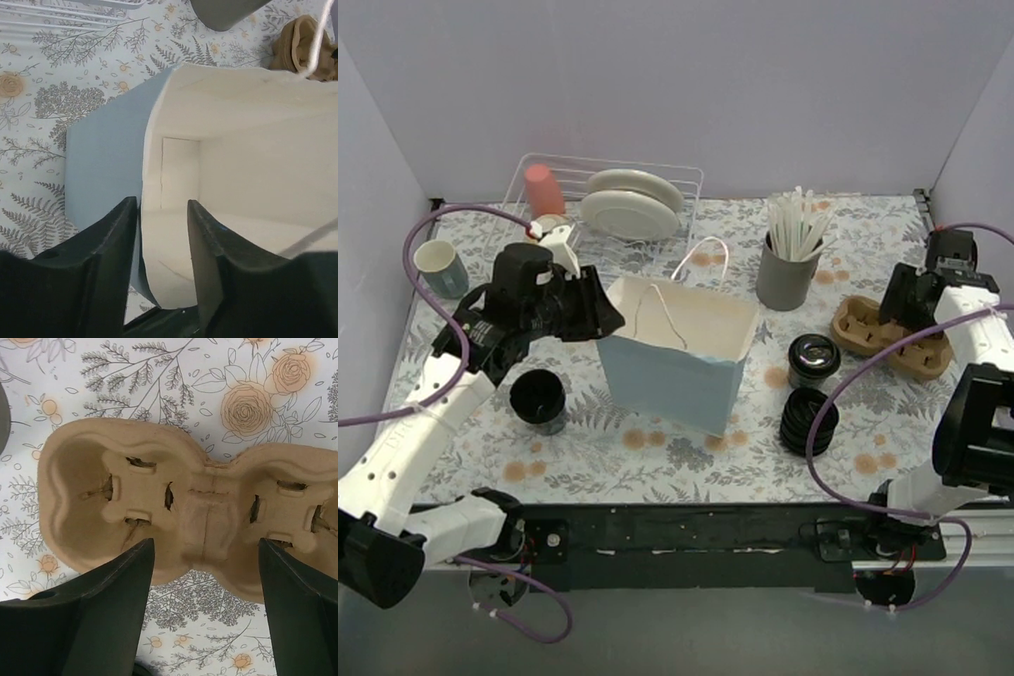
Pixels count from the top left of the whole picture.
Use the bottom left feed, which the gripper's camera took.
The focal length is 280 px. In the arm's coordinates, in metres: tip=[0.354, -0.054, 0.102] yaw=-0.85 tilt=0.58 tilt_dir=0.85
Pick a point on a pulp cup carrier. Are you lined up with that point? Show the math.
Pulp cup carrier: pixel (74, 488)
Where the gripper would land: (209, 529)
Offset right in the image: about -0.087 m
Offset up in the image: about 0.023 m
Image right, in the arm's axes = (cos(yaw), sin(yaw)) = (cos(-0.85), sin(-0.85)) = (0.660, -0.751)
Image up, in the arm's axes = (-sin(yaw), cos(yaw)) = (0.751, 0.660)
Move = offset right * image right + offset up * image up = -0.087 * (0.660, -0.751) + 0.023 * (0.751, 0.660) = (-0.040, 0.081) m
Goal = tip + move = (0.354, -0.054) + (-0.040, 0.081) = (0.314, 0.027) m
Length of the move = sqrt((-0.040)^2 + 0.081^2) = 0.090 m
Lined up (within 0.02 m)? 0.090 >= 0.02, so no
